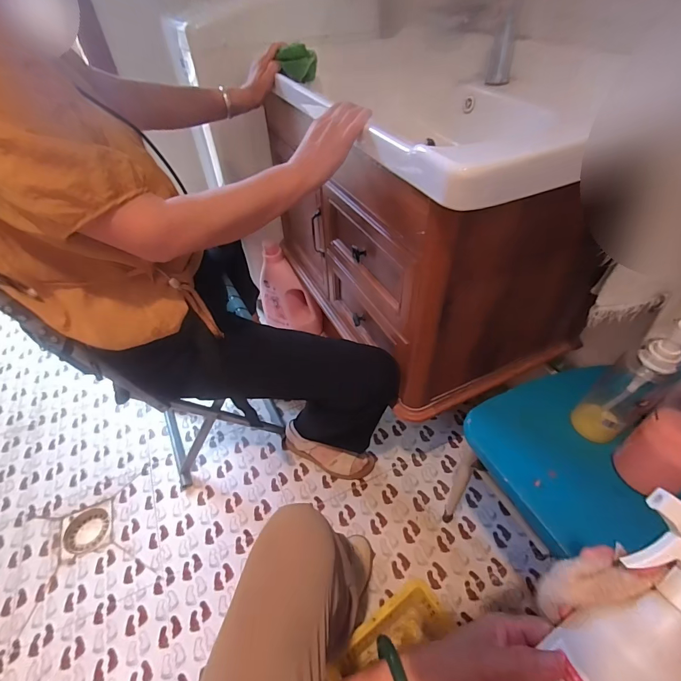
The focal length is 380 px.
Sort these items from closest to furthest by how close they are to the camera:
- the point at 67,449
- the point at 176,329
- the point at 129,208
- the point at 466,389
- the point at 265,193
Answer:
the point at 129,208 → the point at 265,193 → the point at 176,329 → the point at 466,389 → the point at 67,449

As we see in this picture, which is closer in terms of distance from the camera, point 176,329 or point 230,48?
point 176,329

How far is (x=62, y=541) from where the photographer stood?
0.915 m

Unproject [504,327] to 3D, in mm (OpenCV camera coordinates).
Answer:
(309, -25, 709)

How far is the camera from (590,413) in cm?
59.0

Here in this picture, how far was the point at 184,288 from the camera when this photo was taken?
58.2cm

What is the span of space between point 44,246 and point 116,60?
1.300 metres

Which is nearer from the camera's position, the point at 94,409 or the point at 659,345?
the point at 659,345

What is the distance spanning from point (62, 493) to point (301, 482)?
2.069 feet

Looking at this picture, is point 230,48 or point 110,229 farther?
point 230,48

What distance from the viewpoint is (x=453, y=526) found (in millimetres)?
900

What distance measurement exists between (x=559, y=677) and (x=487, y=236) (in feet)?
1.472

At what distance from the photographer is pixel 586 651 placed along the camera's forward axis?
25.8 centimetres

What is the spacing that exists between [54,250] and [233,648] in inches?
20.19

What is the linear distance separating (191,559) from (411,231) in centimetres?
86.5

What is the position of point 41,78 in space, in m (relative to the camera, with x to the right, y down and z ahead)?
(-0.306, -0.269, 0.387)

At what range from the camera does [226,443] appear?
108.2 cm

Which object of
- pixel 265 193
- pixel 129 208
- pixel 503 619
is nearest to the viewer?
pixel 503 619

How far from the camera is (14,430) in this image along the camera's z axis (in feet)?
3.737

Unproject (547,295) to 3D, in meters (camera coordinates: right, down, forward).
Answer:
(0.382, -0.083, 0.698)

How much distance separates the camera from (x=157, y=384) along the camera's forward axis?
684mm

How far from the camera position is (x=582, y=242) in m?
0.622

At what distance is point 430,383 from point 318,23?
0.879m
